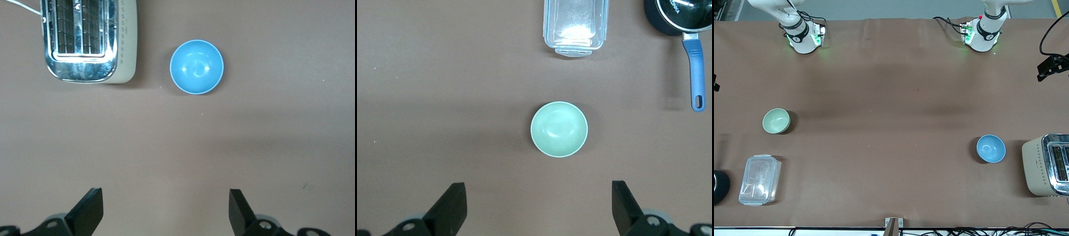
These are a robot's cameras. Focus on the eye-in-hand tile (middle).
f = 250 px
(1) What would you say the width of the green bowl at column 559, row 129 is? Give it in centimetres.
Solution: I'd say 14.1 centimetres.
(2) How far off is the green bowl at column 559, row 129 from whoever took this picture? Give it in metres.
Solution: About 0.631 metres.
